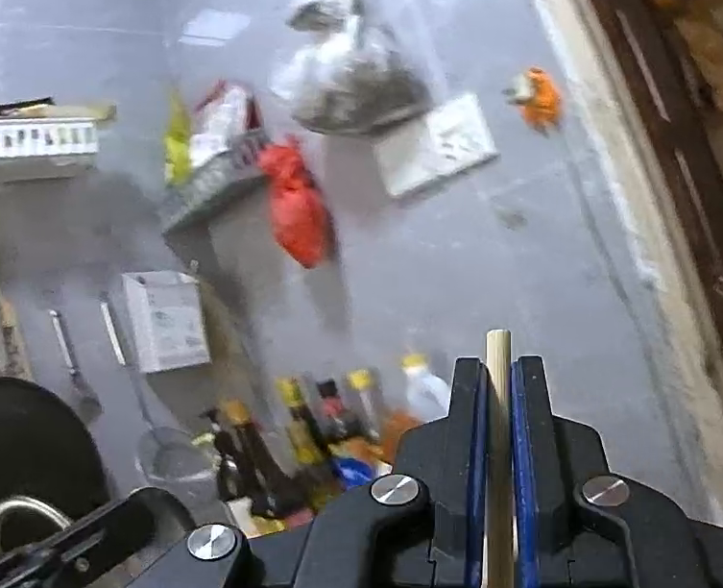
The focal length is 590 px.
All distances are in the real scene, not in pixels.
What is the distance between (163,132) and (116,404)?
1.747ft

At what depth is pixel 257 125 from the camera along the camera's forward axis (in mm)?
981

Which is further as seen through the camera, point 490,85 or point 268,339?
point 268,339

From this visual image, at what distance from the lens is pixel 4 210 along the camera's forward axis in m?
0.85

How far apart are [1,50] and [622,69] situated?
1041 mm

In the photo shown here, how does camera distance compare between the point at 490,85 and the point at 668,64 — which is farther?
the point at 668,64

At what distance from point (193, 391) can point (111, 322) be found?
7.35 inches

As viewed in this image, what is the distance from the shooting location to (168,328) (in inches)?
37.37

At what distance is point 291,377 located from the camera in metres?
1.05

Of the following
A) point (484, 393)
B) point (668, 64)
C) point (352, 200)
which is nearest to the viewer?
point (484, 393)

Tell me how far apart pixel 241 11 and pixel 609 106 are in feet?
2.28

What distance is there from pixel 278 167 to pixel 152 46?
1.678 feet

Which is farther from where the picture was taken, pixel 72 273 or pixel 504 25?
pixel 72 273

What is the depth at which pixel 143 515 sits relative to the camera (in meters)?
0.22

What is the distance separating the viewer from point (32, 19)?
0.92 meters

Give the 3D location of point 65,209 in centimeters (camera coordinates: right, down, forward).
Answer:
(-52.3, -12.6, 93.2)

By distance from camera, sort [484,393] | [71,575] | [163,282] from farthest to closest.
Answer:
1. [163,282]
2. [71,575]
3. [484,393]

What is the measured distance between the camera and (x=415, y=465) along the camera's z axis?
93 mm

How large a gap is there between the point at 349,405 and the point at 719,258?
961 millimetres

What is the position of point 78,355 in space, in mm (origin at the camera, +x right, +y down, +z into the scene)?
(-472, 112, 894)

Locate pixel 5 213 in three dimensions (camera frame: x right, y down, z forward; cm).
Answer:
(-60.1, -10.7, 84.7)

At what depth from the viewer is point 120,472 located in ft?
2.91

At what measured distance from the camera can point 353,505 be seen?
0.08 m
